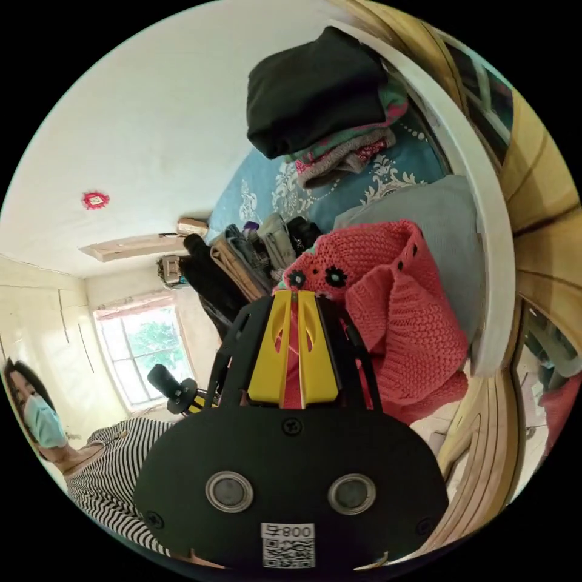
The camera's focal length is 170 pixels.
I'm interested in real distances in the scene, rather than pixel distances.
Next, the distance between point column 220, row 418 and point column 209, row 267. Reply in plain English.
Around 40.7 cm.
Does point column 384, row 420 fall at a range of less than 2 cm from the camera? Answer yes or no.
no
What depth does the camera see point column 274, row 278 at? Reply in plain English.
It's 44.1 cm away.
